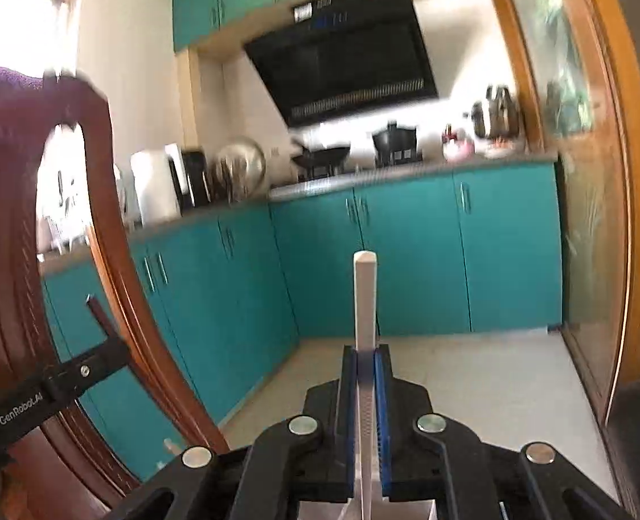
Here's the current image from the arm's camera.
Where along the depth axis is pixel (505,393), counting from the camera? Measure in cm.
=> 102.5cm.
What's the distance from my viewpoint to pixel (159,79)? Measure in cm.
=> 160.2cm.
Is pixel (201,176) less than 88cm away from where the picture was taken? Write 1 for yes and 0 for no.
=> 0
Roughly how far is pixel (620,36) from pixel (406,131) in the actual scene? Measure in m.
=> 1.075m.
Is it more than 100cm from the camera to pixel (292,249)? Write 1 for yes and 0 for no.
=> 1
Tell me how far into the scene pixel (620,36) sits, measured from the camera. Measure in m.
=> 0.539m.
